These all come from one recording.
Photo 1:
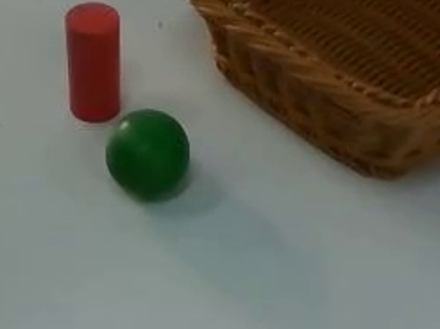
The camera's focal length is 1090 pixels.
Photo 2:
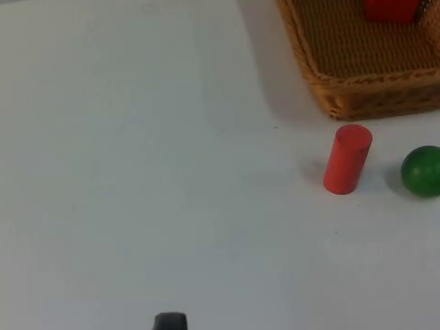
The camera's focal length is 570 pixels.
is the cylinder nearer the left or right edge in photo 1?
left
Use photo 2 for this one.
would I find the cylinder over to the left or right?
right
